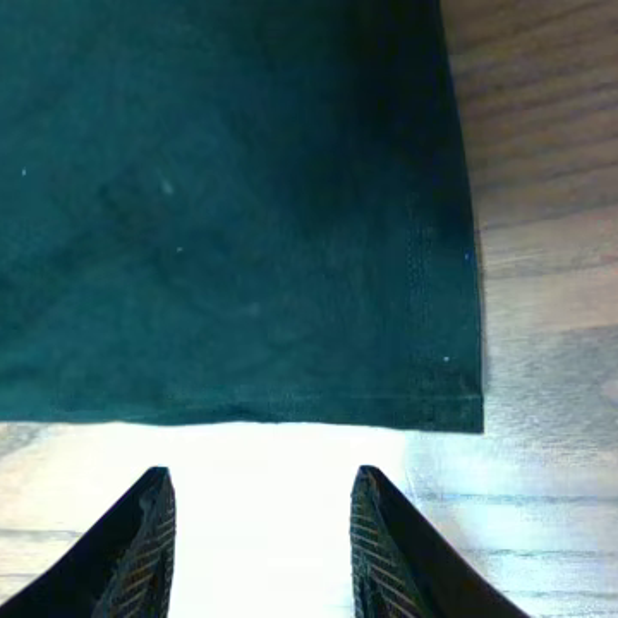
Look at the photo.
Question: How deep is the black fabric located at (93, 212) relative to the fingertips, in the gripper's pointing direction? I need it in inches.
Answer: 3.2in

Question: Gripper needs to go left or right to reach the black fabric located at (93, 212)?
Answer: Left

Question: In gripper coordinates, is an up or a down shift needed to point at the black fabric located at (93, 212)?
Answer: Up

